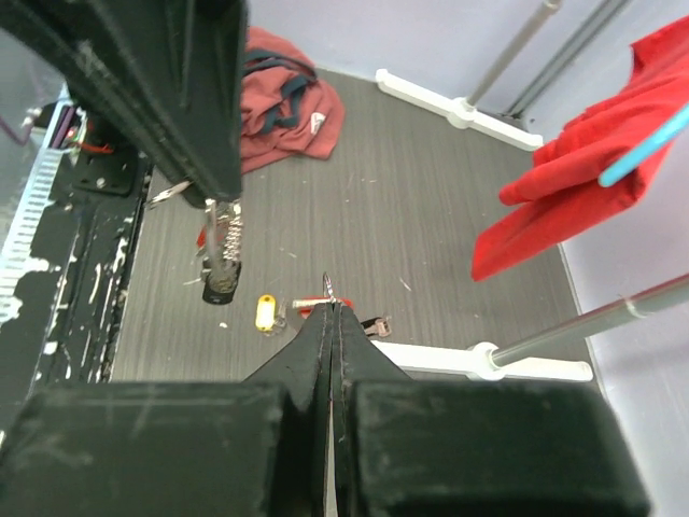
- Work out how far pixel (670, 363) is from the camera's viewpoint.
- 59.4 cm
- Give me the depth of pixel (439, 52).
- 82.4 cm
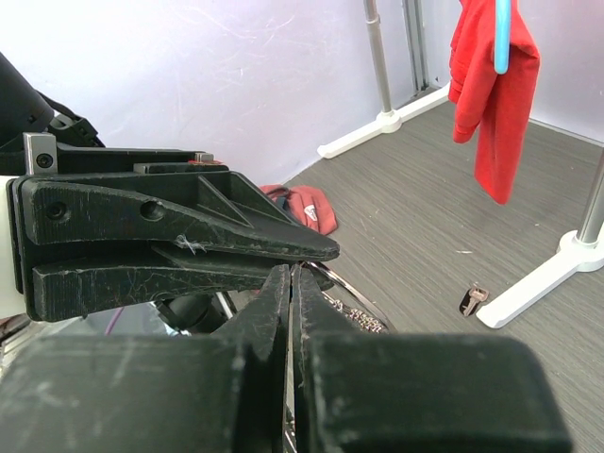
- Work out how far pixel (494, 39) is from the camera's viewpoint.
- 32.7 cm
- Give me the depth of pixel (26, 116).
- 19.3 cm
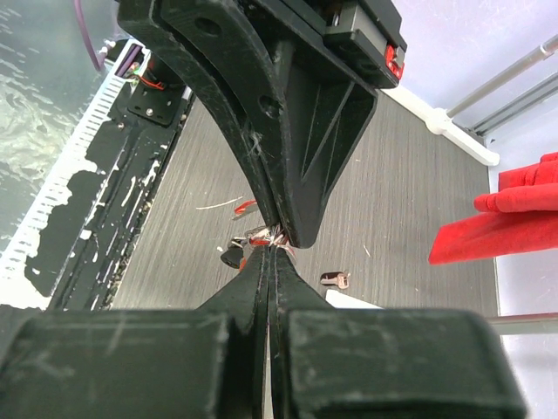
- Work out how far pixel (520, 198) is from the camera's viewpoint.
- 37.3 cm
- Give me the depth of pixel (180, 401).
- 3.0 cm
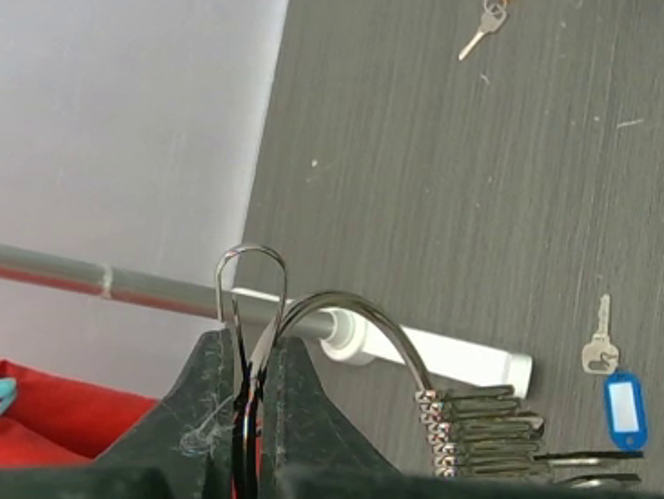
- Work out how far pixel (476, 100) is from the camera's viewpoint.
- 60.2 cm
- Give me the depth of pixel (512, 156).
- 56.3 cm
